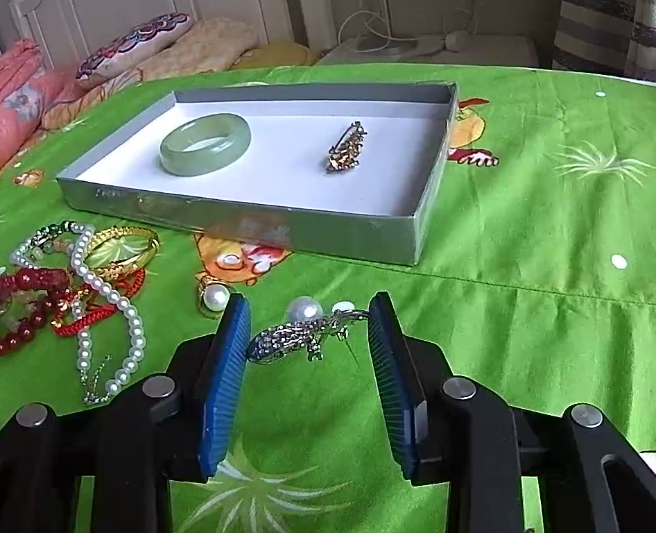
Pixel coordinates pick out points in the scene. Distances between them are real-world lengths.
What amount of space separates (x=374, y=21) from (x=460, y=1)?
0.230m

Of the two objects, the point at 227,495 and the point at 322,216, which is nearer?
the point at 227,495

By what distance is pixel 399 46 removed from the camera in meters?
0.908

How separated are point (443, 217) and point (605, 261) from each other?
3.76 inches

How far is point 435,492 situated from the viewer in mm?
135

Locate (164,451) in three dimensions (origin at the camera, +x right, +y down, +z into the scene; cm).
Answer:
(-2.9, 3.5, 7.0)

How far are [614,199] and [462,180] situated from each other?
0.334 feet

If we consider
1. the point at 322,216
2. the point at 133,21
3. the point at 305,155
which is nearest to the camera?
the point at 322,216

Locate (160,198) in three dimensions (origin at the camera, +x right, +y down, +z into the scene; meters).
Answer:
(-0.105, -0.041, 0.251)

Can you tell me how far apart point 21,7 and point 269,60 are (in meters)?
1.461

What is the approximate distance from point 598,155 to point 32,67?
58.02 inches

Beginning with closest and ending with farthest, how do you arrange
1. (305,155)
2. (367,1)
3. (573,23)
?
(305,155)
(573,23)
(367,1)

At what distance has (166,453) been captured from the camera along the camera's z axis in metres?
0.069

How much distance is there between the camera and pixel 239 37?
1.045 meters

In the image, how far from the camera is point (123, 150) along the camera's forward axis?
1.172 feet

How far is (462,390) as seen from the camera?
82mm

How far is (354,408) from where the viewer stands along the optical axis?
166 millimetres

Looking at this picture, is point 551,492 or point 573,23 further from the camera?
point 573,23

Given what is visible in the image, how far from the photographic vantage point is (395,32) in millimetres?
984

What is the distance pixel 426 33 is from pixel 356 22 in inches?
7.31

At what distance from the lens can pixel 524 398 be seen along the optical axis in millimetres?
152

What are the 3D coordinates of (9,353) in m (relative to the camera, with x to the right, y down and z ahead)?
(-0.195, 0.063, 0.209)

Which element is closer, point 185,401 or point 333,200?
point 185,401
